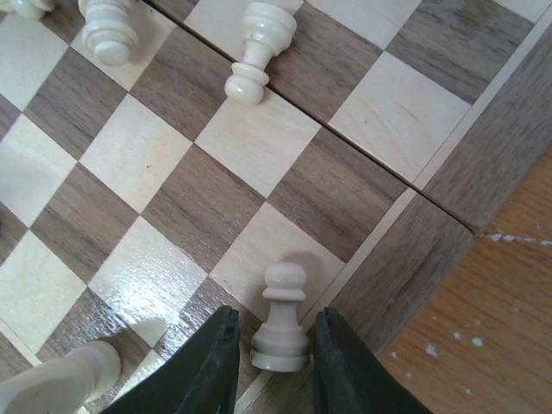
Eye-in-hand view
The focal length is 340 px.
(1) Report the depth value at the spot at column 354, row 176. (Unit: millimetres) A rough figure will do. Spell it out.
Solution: One hundred millimetres.
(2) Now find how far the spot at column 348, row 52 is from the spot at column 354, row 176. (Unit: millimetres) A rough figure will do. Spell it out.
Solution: Thirty-nine millimetres.
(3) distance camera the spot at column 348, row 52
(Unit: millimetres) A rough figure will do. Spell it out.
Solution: One hundred four millimetres.
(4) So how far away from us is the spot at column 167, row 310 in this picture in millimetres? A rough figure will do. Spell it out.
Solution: One hundred six millimetres.
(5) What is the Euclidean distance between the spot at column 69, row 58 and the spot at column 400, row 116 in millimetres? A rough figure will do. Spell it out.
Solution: One hundred sixteen millimetres.
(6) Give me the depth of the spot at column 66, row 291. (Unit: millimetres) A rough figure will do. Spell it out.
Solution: One hundred twelve millimetres.
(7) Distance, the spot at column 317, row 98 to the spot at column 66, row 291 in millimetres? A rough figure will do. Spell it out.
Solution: One hundred four millimetres.
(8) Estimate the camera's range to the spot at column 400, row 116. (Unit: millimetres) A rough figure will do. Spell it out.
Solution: One hundred millimetres.
